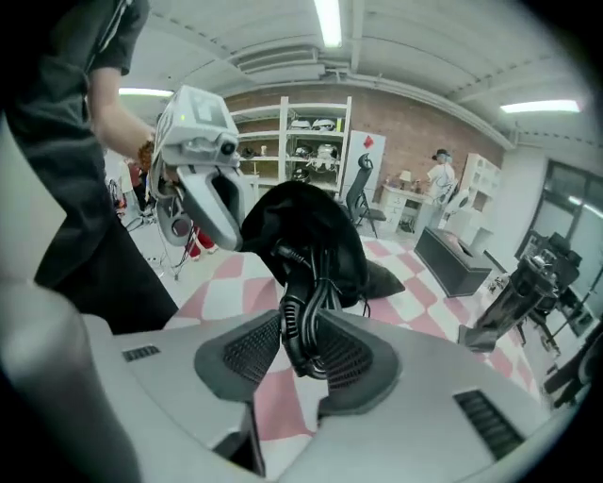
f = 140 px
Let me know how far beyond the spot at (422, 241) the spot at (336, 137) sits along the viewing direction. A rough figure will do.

1.6 m.

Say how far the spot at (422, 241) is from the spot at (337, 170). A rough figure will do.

2.1 m.

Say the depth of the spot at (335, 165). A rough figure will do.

2.1 m.

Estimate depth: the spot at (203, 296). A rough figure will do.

0.2 m.

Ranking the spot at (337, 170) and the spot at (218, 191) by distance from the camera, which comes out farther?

The spot at (337, 170).

